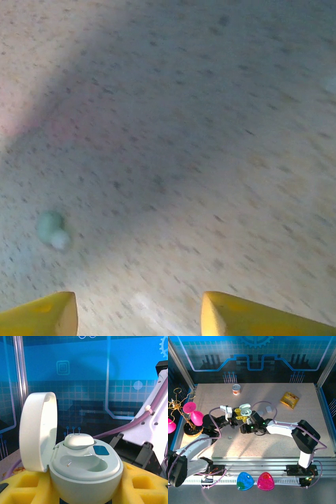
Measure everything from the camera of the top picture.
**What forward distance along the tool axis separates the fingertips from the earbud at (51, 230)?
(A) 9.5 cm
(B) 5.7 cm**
A

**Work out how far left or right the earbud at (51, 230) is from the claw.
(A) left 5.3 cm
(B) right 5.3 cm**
A

